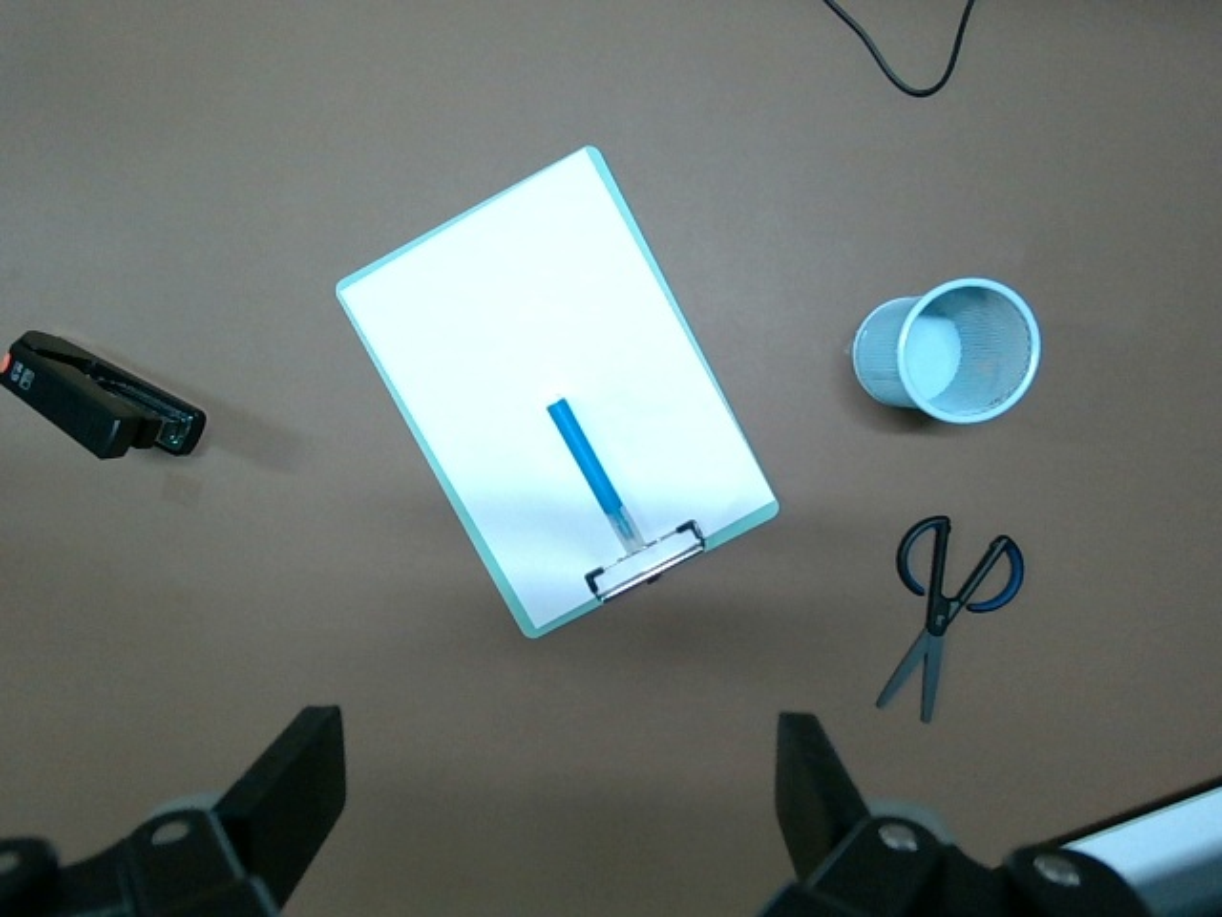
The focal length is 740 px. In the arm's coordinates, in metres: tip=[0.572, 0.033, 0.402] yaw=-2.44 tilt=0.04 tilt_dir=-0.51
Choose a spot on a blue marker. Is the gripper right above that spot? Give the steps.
Blue marker: at (625, 530)
Spot straight below the gripper: (604, 502)
Error right in the picture ≈ 0.015 m
Error up in the picture ≈ -0.022 m
Picture right, in the arm's axes = (cos(yaw), sin(yaw)) = (cos(-2.44), sin(-2.44)) = (-0.764, -0.645)
Picture up, in the arm's axes = (-sin(yaw), cos(yaw)) = (0.645, -0.764)
Move = error right * picture right + error up * picture up = 0.015 * (-0.764, -0.645) + (-0.022) * (0.645, -0.764) = (-0.026, 0.007) m
New position = tip + move = (0.572, 0.033) + (-0.026, 0.007) = (0.546, 0.040) m
Length of the move = sqrt((-0.026)^2 + 0.007^2) = 0.027 m
Lined up (within 0.02 m)? 0.027 >= 0.02, so no
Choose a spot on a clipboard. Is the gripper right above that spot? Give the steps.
Clipboard: at (531, 304)
Spot straight below the gripper: (604, 502)
Error right in the picture ≈ -0.052 m
Error up in the picture ≈ 0.149 m
Picture right, in the arm's axes = (cos(yaw), sin(yaw)) = (cos(-2.44), sin(-2.44)) = (-0.764, -0.645)
Picture up, in the arm's axes = (-sin(yaw), cos(yaw)) = (0.645, -0.764)
Move = error right * picture right + error up * picture up = -0.052 * (-0.764, -0.645) + 0.149 * (0.645, -0.764) = (0.136, -0.080) m
New position = tip + move = (0.572, 0.033) + (0.136, -0.080) = (0.708, -0.047) m
Length of the move = sqrt(0.136^2 + (-0.080)^2) = 0.158 m
Lined up (within 0.02 m)? 0.158 >= 0.02, so no
